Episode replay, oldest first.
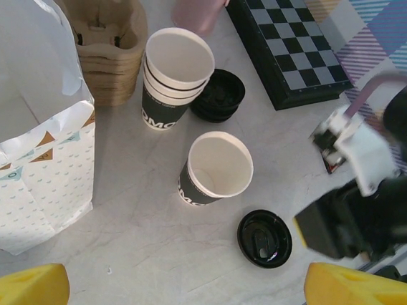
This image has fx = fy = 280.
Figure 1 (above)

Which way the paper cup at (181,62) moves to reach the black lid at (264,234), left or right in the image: right.
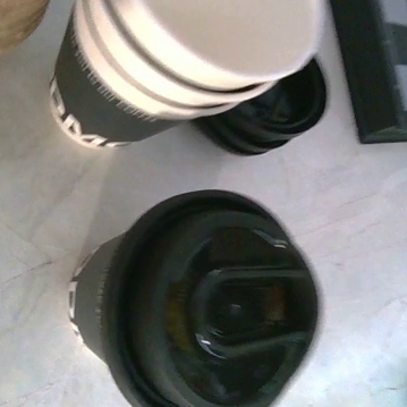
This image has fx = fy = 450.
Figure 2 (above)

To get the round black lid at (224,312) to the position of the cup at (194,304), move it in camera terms 1.1cm left, 0.5cm up and 0.8cm back.
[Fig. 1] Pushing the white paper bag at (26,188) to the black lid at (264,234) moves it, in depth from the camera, farther
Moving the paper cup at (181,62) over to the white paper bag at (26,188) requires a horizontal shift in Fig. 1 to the left.
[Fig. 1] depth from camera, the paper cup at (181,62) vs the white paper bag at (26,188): farther
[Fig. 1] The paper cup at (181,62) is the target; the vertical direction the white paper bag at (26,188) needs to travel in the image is up.
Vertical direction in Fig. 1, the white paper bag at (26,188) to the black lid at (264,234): down.
